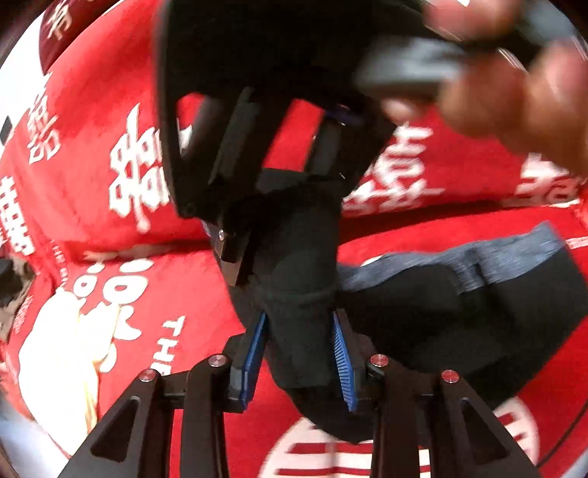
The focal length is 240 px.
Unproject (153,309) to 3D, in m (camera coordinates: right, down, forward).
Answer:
(-0.224, 0.109, 0.317)

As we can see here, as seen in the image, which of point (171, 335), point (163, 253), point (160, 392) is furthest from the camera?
point (163, 253)

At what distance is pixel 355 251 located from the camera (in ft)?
1.150

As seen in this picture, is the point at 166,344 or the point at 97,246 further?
the point at 97,246

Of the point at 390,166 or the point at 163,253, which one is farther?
the point at 163,253

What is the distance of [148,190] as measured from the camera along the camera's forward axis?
13.20 inches

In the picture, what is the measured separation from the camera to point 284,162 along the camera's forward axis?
0.316 m

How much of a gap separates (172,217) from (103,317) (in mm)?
248

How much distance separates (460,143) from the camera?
0.902 ft

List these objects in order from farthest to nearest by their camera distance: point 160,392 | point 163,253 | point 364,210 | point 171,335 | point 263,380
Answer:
point 163,253
point 364,210
point 171,335
point 263,380
point 160,392

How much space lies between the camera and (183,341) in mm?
272

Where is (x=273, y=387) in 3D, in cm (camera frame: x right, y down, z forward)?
(-2.3, 16.1, 22.3)

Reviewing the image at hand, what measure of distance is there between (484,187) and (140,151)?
0.578 metres

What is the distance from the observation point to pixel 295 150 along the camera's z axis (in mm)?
309

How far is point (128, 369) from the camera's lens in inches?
9.52

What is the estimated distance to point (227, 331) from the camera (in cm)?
27.6

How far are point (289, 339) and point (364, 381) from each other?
52mm

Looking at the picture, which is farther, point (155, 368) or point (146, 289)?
point (146, 289)

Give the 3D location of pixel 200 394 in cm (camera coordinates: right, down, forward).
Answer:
(-3.1, 4.9, 6.0)

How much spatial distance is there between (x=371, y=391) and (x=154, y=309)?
1.179 ft

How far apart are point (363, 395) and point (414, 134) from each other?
32.9cm

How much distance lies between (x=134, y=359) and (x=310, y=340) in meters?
0.304

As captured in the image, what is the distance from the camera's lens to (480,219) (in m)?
0.336
